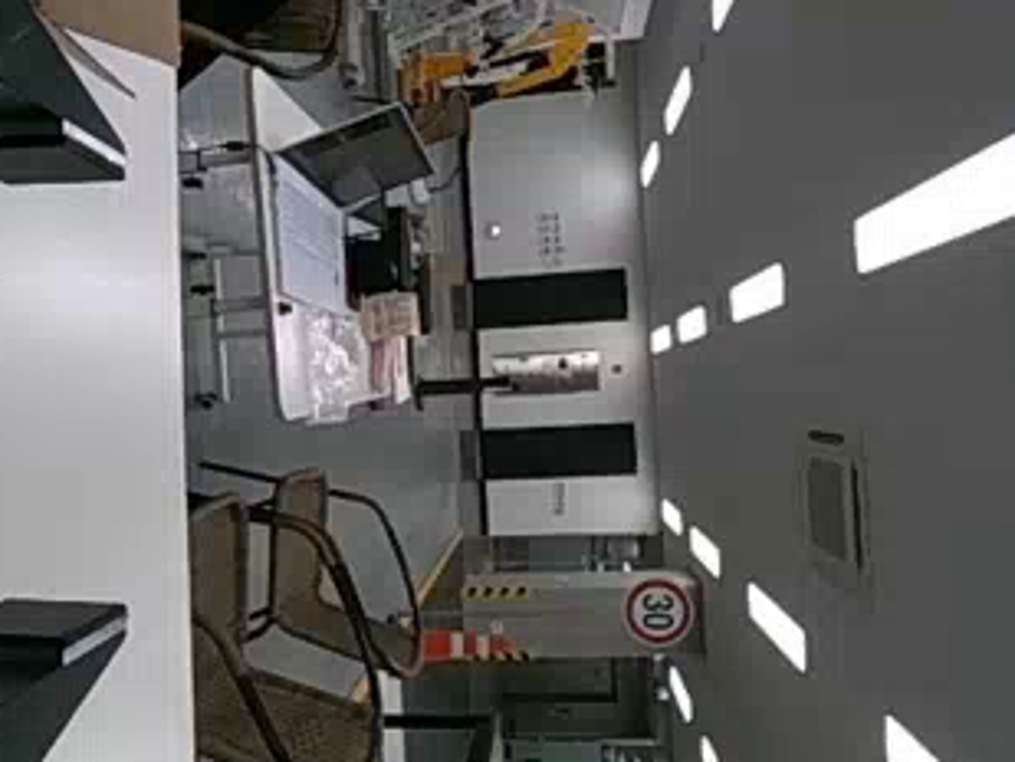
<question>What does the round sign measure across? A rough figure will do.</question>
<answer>45 cm</answer>
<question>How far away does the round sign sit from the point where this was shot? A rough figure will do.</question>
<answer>469 cm</answer>
